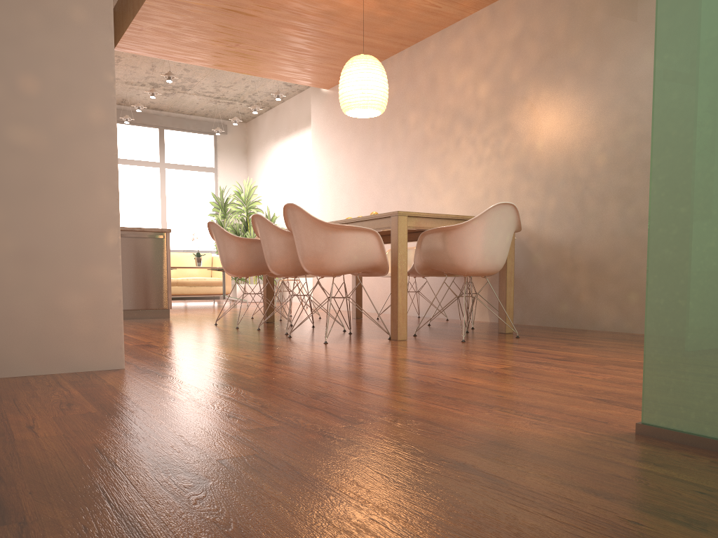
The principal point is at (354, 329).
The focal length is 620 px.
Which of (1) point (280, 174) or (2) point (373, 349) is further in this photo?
(1) point (280, 174)

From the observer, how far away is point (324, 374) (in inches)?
99.7

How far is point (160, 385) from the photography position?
2271 millimetres

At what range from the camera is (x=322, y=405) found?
1910 millimetres

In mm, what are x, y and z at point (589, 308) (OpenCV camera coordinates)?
(1788, -156, 4713)

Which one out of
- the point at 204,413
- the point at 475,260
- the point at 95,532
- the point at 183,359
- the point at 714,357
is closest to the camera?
the point at 95,532

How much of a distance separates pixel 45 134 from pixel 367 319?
3.80 meters

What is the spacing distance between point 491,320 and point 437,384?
3465 millimetres

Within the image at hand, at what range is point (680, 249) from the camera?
1.44 metres

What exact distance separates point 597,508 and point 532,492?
0.12 metres

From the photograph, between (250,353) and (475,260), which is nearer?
(250,353)

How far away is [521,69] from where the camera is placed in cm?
517

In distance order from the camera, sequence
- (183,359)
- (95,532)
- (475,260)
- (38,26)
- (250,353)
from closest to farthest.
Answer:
(95,532) < (38,26) < (183,359) < (250,353) < (475,260)

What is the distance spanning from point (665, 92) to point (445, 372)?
1.39 meters

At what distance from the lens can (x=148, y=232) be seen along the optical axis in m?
6.10

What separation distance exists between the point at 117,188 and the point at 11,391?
965 millimetres

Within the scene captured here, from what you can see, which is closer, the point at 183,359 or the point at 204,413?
the point at 204,413

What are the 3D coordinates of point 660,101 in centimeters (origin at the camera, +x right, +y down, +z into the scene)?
(73, -54, 147)

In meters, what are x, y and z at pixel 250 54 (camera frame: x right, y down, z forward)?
(-1.11, -2.94, 6.62)

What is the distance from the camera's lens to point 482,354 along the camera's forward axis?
3.18m

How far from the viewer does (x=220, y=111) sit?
36.3ft

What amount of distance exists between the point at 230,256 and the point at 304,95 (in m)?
5.82

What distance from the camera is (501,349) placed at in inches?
135
